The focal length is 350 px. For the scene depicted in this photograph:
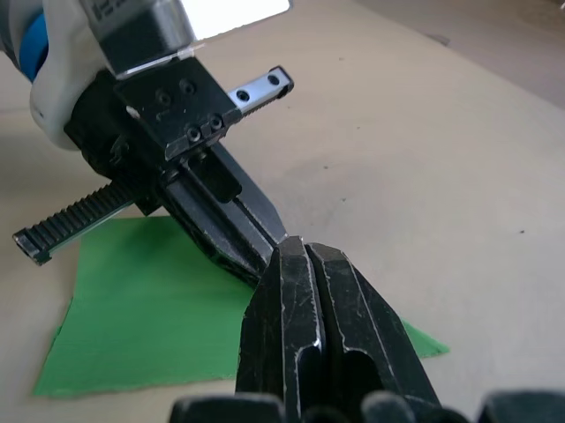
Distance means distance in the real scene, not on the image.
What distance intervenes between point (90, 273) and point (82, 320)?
21mm

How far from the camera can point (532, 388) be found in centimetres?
12.5

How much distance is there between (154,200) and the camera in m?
0.146

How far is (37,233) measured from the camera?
0.123 metres

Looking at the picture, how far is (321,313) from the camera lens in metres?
0.066

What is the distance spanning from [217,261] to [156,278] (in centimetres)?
3.3

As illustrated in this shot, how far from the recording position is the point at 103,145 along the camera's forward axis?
0.430 ft

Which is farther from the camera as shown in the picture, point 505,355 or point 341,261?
point 505,355

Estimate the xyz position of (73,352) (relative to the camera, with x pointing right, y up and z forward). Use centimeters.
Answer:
(-8.0, -5.5, 13.0)

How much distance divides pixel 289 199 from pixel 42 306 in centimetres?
12.3

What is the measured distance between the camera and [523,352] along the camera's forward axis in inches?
5.33

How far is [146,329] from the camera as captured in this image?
138 millimetres

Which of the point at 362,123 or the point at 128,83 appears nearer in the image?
the point at 128,83

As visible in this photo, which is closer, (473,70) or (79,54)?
(79,54)

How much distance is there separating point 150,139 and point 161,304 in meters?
0.069

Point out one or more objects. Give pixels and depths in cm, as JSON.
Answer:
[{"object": "paper", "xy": [150, 307], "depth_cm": 14.4}]

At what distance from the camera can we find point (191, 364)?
0.420 ft

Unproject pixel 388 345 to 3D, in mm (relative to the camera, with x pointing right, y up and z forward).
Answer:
(19, -24, 60)
